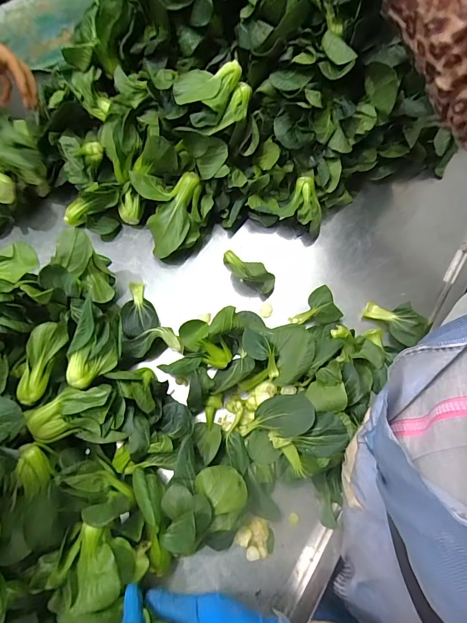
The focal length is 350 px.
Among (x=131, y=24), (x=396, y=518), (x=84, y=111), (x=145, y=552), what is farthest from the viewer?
(x=84, y=111)

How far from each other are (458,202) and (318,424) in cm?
44.3

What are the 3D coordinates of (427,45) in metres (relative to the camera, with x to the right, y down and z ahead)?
(0.205, -0.281, 0.375)

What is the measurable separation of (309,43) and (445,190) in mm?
317

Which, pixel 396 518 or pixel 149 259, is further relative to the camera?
pixel 149 259

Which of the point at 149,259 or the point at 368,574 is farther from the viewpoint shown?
the point at 149,259

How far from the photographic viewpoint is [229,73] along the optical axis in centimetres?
48.1

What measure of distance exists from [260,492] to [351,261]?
1.159 feet

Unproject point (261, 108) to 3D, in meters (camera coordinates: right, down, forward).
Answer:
(0.041, -0.302, 0.526)

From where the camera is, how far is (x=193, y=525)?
0.361 meters

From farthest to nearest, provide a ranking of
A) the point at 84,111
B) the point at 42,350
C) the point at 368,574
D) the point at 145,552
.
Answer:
the point at 84,111 → the point at 42,350 → the point at 145,552 → the point at 368,574

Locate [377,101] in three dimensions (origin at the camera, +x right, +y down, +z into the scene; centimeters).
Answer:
(20.1, -29.4, 49.6)

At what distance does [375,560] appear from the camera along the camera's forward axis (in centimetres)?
32.9

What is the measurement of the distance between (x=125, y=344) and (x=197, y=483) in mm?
198

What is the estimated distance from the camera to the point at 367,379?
0.464 metres

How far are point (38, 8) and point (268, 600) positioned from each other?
113.4 centimetres

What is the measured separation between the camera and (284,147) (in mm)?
537

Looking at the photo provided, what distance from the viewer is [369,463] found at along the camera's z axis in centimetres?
35.0

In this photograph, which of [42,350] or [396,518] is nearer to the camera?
[396,518]

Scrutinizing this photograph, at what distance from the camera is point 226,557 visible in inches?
15.78

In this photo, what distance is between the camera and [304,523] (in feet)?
1.353

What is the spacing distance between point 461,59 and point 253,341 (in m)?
0.370

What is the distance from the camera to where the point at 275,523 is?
413mm
